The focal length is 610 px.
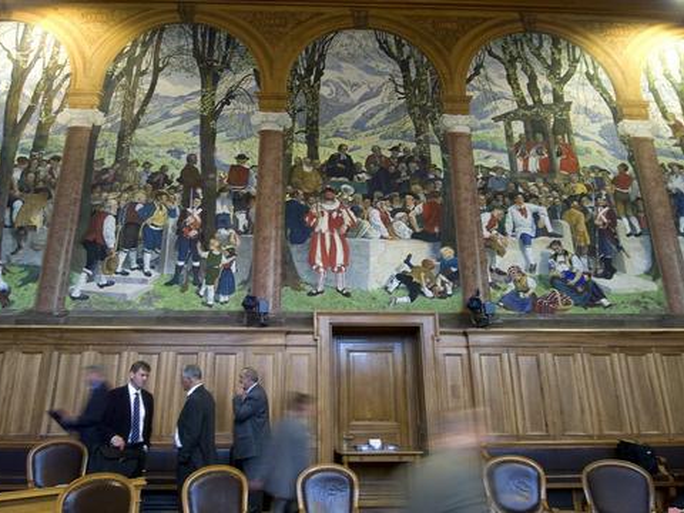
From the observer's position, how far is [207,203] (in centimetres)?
880

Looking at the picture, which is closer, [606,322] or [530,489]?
[530,489]

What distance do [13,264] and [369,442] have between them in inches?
207

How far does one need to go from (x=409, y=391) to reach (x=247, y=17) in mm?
6488

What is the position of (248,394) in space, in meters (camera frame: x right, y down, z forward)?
(-0.89, 1.32, 5.90)

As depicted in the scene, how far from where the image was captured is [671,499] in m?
6.86

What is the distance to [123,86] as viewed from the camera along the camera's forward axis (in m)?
9.49

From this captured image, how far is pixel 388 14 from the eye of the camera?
10.1 m

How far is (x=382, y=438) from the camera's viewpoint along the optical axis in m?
7.88

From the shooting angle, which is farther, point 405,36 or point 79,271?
point 405,36

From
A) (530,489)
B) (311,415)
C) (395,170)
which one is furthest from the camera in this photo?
(395,170)

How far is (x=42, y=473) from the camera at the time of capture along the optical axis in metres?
5.47

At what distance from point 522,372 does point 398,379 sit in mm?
1631

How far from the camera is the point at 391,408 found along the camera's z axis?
8035 mm

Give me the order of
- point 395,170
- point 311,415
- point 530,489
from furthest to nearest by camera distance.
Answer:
point 395,170 → point 311,415 → point 530,489

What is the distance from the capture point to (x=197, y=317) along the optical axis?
26.7 feet

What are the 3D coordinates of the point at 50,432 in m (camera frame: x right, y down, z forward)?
(-3.45, 2.09, 7.38)

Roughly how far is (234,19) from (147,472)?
697 centimetres

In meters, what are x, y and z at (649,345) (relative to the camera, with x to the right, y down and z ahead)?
(4.14, 1.20, 8.07)

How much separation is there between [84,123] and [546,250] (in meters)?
7.00

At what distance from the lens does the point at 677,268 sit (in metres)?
8.59

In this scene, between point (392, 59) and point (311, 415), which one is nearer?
point (311, 415)

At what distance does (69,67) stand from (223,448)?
248 inches
